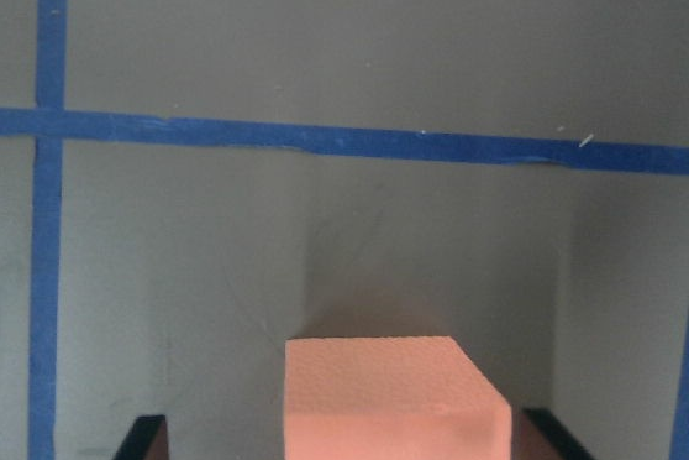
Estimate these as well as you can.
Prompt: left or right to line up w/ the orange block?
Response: right

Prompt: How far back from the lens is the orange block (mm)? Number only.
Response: 148

